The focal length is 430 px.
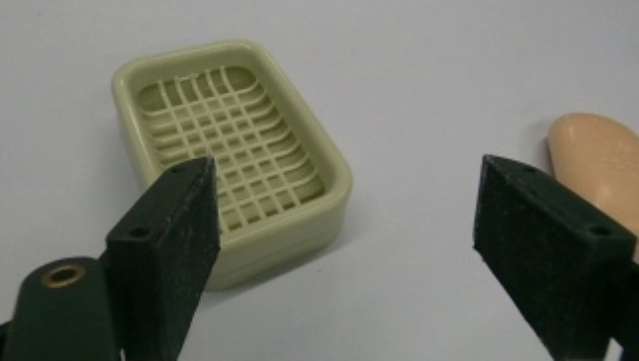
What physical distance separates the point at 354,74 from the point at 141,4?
161 mm

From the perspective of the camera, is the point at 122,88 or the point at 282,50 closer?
the point at 122,88

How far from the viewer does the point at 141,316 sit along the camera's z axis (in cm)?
6.9

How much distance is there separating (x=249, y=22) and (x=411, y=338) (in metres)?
0.23

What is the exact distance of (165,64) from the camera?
0.728ft

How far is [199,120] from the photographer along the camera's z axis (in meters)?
0.22

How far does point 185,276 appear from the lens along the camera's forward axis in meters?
0.08

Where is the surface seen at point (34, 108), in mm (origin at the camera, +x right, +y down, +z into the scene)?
(-158, -40, 230)

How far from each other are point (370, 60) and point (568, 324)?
247mm

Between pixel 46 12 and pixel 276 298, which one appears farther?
pixel 46 12

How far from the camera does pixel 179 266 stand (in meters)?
0.08

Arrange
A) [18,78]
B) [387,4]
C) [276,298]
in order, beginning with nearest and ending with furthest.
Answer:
1. [276,298]
2. [18,78]
3. [387,4]

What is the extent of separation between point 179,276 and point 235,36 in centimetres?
24.8

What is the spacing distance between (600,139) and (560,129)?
0.02 meters

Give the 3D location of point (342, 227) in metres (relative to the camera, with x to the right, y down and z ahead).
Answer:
(0.011, 0.023, 0.213)

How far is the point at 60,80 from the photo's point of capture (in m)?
0.24

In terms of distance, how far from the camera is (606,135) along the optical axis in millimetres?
245

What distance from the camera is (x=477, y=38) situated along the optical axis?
0.33 m

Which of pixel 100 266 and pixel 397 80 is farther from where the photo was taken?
pixel 397 80

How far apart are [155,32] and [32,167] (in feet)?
0.41

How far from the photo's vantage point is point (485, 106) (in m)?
0.28

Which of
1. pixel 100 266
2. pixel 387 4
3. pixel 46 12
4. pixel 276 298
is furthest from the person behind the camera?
pixel 387 4

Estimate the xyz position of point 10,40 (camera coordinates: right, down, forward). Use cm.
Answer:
(-19.5, -8.8, 25.9)
